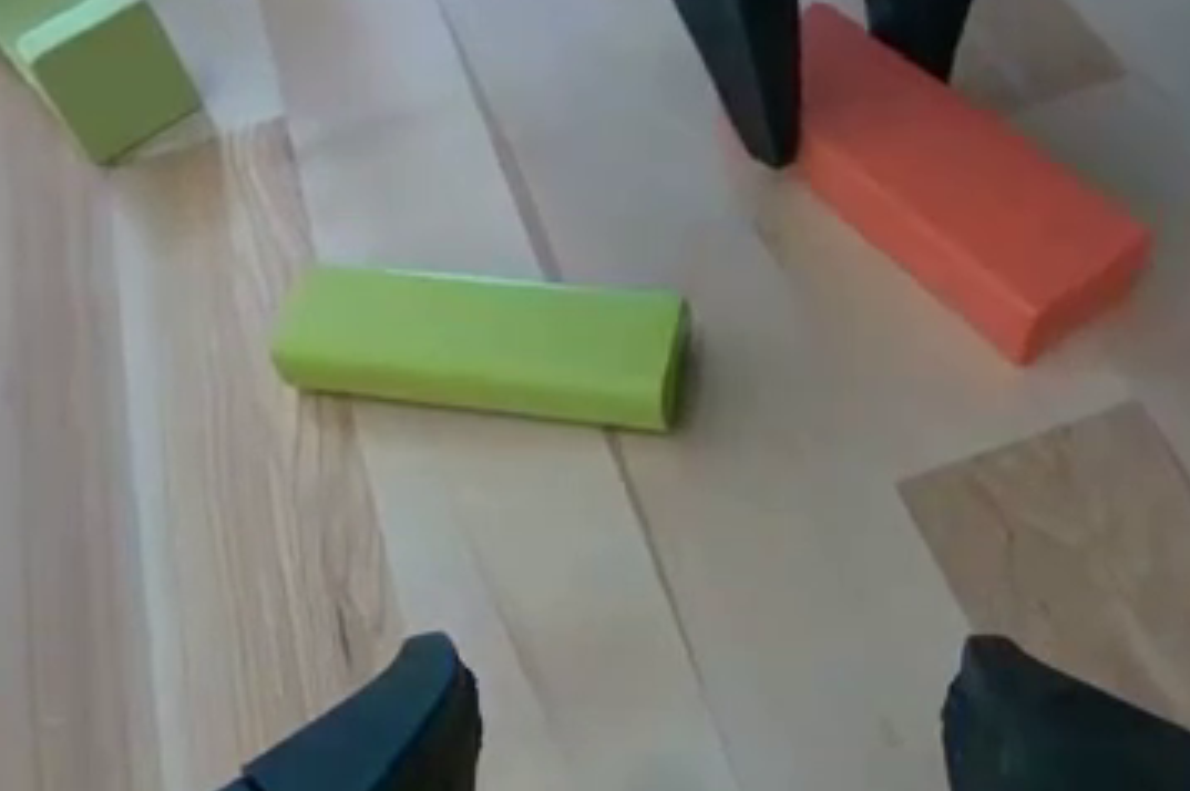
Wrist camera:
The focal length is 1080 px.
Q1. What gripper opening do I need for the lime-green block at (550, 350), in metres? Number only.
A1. 0.024

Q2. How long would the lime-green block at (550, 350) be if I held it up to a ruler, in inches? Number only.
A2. 3.0

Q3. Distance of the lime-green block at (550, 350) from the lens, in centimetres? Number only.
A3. 19.2

